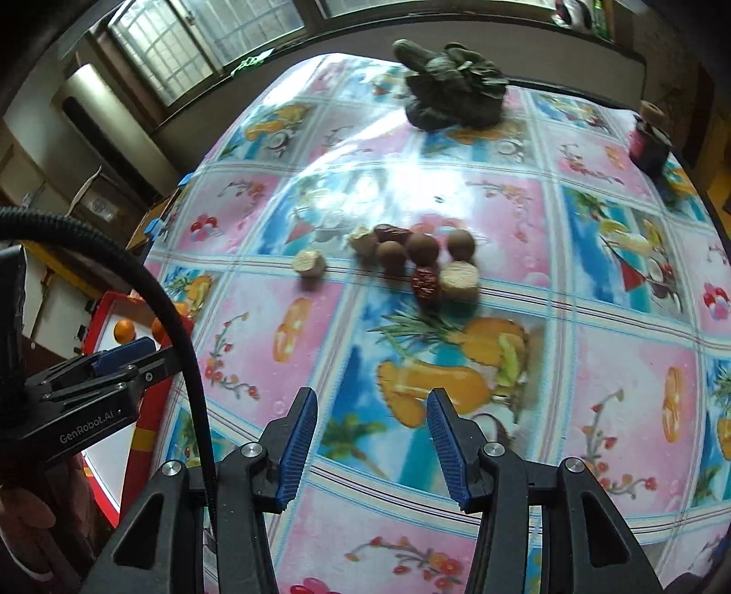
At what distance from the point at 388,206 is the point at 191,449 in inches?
11.08

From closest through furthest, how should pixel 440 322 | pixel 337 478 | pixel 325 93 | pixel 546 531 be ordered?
pixel 546 531 → pixel 337 478 → pixel 440 322 → pixel 325 93

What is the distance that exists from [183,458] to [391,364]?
0.20m

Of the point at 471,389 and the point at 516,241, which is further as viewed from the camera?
the point at 516,241

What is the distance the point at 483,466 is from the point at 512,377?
0.10 m

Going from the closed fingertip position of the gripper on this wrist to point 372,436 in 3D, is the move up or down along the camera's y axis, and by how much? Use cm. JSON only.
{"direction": "down", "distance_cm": 3.2}

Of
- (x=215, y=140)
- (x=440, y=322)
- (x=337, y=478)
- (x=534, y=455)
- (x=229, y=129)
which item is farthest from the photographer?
(x=215, y=140)

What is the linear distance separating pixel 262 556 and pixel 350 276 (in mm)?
196

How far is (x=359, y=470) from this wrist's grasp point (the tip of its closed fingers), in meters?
0.06

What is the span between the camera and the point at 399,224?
225 millimetres

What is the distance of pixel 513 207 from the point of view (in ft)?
0.66

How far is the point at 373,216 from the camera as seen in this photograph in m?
0.24

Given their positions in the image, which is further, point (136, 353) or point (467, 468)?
point (136, 353)

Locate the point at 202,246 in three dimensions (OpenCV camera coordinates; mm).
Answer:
(-214, -101, 309)

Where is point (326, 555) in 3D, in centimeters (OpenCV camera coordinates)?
(-2.7, 15.0, 13.6)

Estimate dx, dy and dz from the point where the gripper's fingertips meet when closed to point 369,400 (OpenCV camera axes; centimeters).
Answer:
(0.0, 1.2, 4.6)

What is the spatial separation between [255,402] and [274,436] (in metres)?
0.13

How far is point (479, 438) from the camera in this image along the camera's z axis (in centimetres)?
8.2

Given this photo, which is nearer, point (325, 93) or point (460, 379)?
point (460, 379)

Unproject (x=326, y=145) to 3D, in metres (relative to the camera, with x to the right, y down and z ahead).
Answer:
(-0.054, -0.237, 0.316)

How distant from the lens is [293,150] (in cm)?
31.7

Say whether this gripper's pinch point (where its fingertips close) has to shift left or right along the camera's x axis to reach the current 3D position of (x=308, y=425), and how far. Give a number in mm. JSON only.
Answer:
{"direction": "left", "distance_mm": 23}

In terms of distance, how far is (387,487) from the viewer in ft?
0.49

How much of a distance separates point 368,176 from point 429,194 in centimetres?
7.6

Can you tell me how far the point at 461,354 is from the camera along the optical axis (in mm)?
170

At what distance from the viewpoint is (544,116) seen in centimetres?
25.1

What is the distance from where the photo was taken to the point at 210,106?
1066mm
